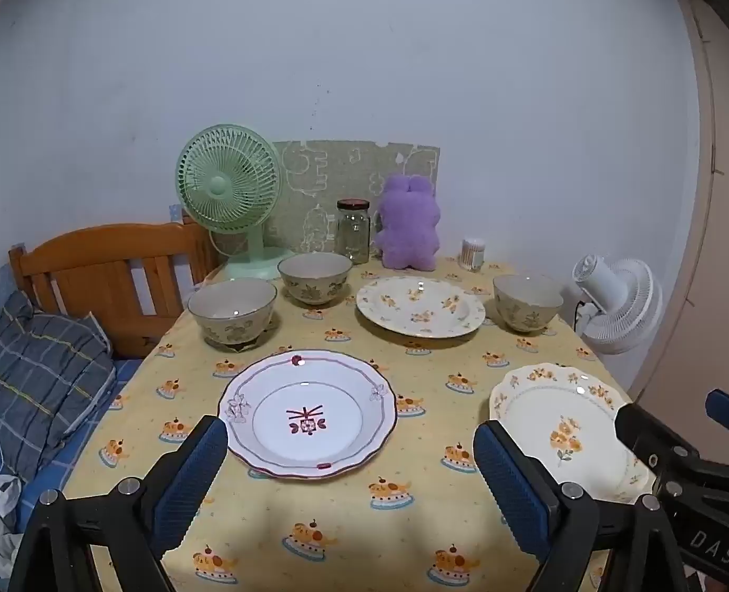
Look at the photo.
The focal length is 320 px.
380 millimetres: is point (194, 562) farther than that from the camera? no
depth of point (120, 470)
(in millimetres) 220
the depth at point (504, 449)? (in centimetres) 9
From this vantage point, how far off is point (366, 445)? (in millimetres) 259
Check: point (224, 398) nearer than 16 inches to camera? yes
